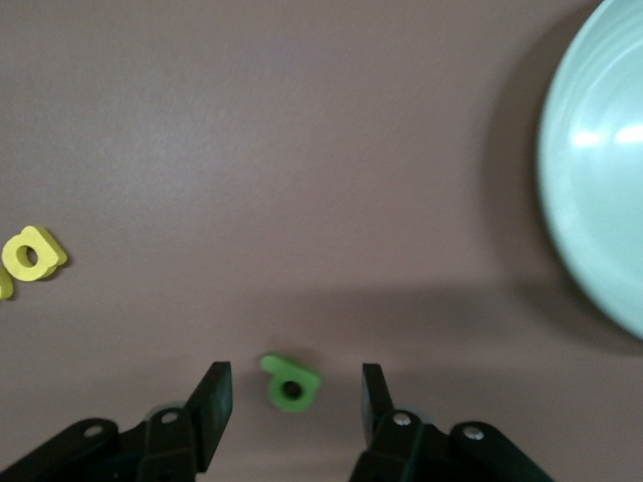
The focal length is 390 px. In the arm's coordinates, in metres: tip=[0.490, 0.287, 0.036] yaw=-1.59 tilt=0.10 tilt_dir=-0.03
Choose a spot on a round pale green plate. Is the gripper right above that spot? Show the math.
Round pale green plate: at (590, 145)
Spot straight below the gripper: (303, 352)
Gap right in the image ≈ 0.148 m
Gap up in the image ≈ 0.107 m
Image right, in the arm's axes = (cos(yaw), sin(yaw)) = (cos(-1.59), sin(-1.59)) = (-0.019, -1.000)
Image up, in the arm's axes = (-sin(yaw), cos(yaw)) = (1.000, -0.019)
Move = gap right × image right + gap up × image up = 0.148 × (-0.019, -1.000) + 0.107 × (1.000, -0.019) = (0.104, -0.150) m
Goal = tip + move = (0.490, 0.287) + (0.104, -0.150) = (0.594, 0.137) m
Distance to move = √(0.104² + (-0.150)²) = 0.183 m
Lined up (within 0.02 m)? 0.183 ≥ 0.02, so no
